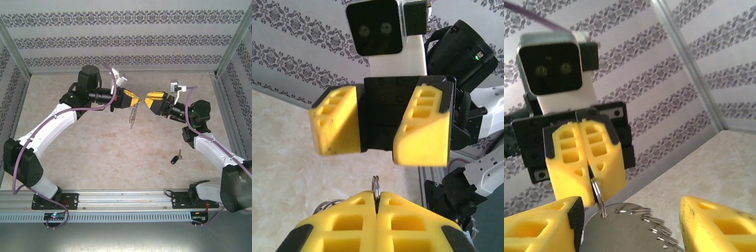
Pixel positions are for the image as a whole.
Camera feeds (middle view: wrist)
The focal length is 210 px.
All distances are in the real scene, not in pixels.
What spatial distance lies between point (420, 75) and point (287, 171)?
400 mm

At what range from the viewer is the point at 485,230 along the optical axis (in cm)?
55.2

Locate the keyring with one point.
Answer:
(376, 184)

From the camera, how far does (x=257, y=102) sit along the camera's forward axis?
58.4 centimetres

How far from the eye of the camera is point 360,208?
0.246ft

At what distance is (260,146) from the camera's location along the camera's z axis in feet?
1.574

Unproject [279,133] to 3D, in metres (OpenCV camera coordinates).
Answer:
(-0.255, 0.020, 0.532)

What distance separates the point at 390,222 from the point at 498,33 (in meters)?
0.656

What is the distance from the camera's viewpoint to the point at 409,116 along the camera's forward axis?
0.390 feet

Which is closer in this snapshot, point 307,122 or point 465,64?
point 465,64

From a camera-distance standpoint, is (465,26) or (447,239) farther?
(465,26)

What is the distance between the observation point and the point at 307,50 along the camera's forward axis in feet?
2.052

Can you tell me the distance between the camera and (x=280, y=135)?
1.731 feet

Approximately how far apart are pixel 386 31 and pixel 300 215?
381 mm

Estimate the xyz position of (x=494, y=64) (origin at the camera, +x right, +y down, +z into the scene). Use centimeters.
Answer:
(13.1, -6.9, 23.1)

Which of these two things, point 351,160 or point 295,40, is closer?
point 351,160

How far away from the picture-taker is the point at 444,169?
689mm

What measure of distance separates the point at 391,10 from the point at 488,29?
533 mm
